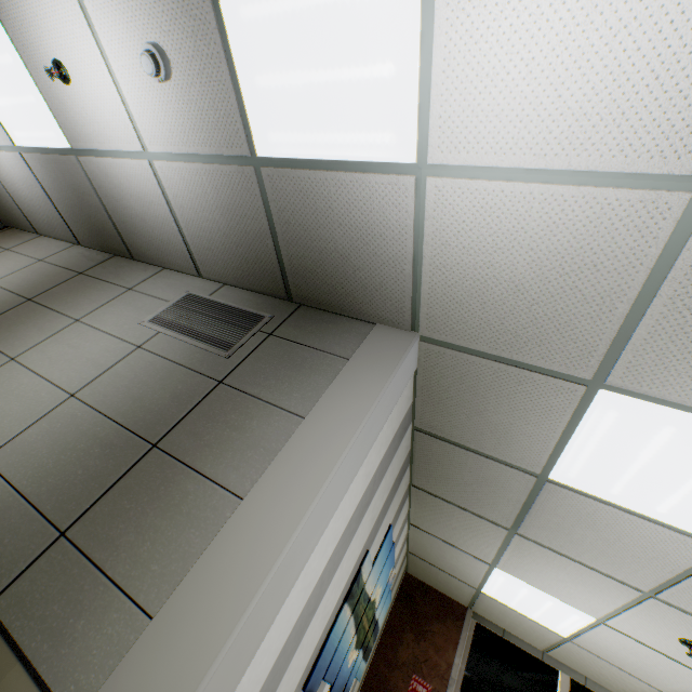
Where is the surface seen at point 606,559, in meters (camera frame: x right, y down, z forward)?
(2.04, 1.67, 2.71)

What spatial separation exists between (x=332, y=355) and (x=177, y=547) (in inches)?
49.0

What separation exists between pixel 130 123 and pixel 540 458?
141 inches

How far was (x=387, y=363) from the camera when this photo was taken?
6.70 feet

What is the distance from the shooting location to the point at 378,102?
149 cm

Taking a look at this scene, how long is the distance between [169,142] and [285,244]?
3.26 feet

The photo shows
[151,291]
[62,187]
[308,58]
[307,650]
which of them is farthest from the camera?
[62,187]

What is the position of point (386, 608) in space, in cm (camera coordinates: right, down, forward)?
(53, 344, 454)

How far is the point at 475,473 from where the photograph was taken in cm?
286

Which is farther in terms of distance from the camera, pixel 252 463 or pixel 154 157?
pixel 154 157

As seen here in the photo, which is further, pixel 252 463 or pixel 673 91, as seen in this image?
pixel 252 463

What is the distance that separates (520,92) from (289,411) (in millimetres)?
1705

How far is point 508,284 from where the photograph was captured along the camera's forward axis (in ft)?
5.60

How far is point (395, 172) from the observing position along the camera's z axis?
1653 millimetres

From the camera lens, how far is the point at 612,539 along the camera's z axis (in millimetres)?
2518

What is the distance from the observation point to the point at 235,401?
1987 millimetres

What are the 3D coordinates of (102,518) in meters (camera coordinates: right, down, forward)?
(-1.10, 0.77, 1.55)

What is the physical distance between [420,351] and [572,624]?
12.5ft

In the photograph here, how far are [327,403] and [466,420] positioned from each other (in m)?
1.18

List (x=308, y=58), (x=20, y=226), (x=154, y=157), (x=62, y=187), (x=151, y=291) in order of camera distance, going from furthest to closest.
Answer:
1. (x=20, y=226)
2. (x=62, y=187)
3. (x=151, y=291)
4. (x=154, y=157)
5. (x=308, y=58)

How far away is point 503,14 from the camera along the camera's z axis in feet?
3.74

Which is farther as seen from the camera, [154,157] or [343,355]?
[154,157]

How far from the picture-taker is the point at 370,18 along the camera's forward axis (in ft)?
4.33
